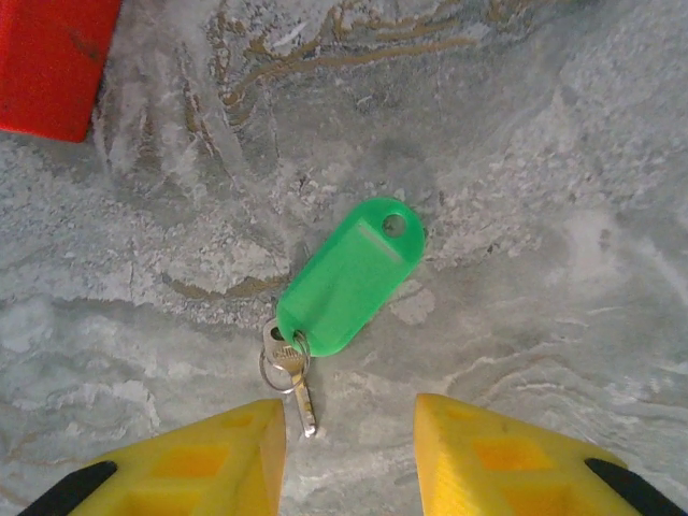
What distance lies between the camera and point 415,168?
0.108 metres

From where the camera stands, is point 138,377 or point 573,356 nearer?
point 573,356

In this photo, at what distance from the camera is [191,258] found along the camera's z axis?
12.2 centimetres

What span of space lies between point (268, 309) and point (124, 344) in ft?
0.164

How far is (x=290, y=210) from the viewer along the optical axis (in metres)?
0.115

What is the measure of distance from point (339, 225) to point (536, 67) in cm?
6.2

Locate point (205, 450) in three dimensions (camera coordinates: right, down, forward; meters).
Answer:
(-0.024, 0.033, 0.072)

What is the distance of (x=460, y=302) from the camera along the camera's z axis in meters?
0.109

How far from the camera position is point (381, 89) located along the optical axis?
0.107 meters

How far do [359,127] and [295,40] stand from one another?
0.029 meters

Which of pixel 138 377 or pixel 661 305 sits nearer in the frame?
pixel 661 305

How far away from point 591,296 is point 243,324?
9.3cm

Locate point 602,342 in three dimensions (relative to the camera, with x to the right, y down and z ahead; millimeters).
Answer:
(64, 21, 104)

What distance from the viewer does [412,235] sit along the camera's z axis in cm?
10.7

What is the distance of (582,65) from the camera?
9.8cm

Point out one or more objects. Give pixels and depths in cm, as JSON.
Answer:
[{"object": "green-tagged key", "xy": [349, 276], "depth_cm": 11.0}]

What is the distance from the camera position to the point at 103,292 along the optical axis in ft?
0.425
